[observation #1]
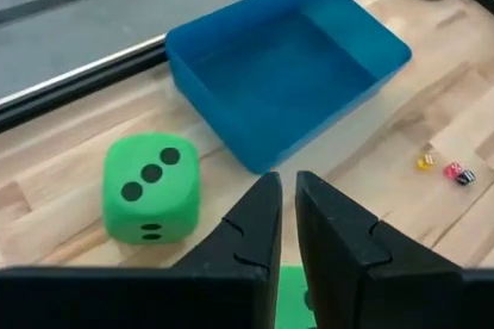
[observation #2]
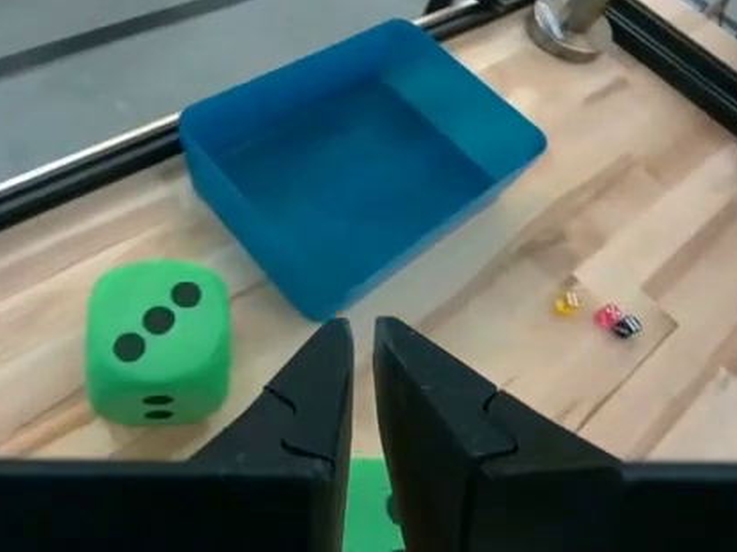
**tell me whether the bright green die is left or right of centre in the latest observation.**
left

